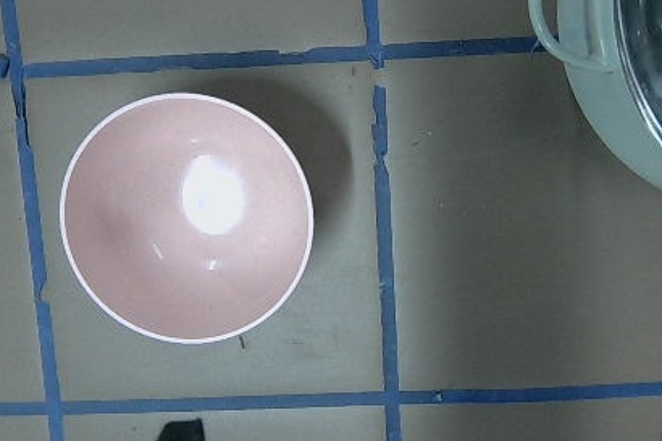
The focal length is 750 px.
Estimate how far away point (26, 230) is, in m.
0.516
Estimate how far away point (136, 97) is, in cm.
49.9
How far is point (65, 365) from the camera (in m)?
0.529
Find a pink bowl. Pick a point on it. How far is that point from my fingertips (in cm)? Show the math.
Where the fingertips would meet: at (428, 438), depth: about 16.0 cm
Pink bowl: at (186, 217), depth: about 50.2 cm
Forward = object depth - fingertip depth = 50.2 - 16.0 = 34.2 cm
Right of the fingertips: about -13.6 cm
Down from the fingertips: about -2.5 cm
Straight-line distance = sqrt(forward^2 + right^2 + down^2) = sqrt(34.2^2 + (-13.6)^2 + (-2.5)^2) = 36.9 cm
